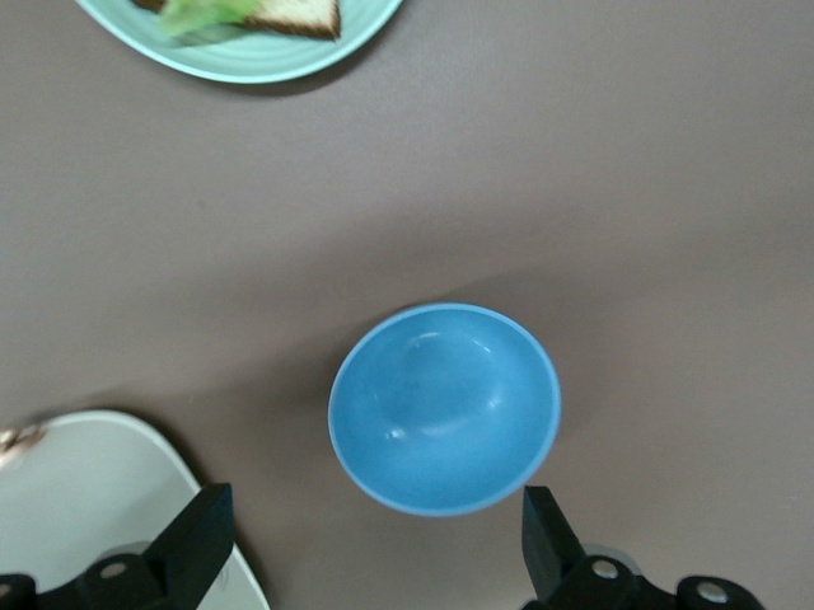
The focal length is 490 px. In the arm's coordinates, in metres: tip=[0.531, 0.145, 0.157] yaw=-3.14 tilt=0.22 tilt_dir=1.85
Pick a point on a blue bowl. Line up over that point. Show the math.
Blue bowl: at (445, 403)
Spot straight below the gripper: (378, 352)
Error right in the picture ≈ 0.042 m
Error up in the picture ≈ -0.047 m
Picture right, in the arm's axes = (cos(yaw), sin(yaw)) = (cos(-3.14), sin(-3.14)) = (-1.000, -0.002)
Picture up, in the arm's axes = (-sin(yaw), cos(yaw)) = (0.002, -1.000)
Move = error right × picture right + error up × picture up = 0.042 × (-1.000, -0.002) + (-0.047) × (0.002, -1.000) = (-0.042, 0.047) m
Goal = tip + move = (0.531, 0.145) + (-0.042, 0.047) = (0.489, 0.192) m
Distance to move = √((-0.042)² + 0.047²) = 0.063 m
Lined up to begin with (within 0.02 m)? 0.063 ≥ 0.02, so no
